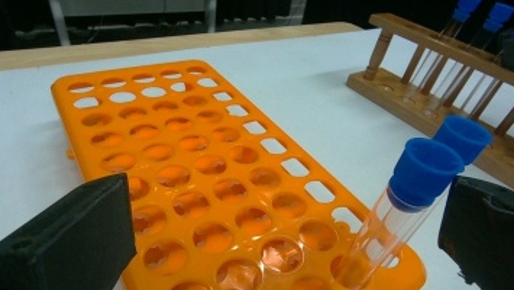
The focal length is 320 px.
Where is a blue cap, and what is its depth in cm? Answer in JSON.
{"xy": [462, 134], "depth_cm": 10.3}
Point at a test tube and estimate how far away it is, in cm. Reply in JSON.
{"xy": [433, 160], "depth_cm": 9.2}
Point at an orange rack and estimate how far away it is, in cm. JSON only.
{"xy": [246, 216], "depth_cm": 15.9}
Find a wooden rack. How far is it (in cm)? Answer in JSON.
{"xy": [513, 161], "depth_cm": 29.8}
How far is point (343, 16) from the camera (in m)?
1.354
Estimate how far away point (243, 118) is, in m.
0.221
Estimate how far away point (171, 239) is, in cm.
14.0
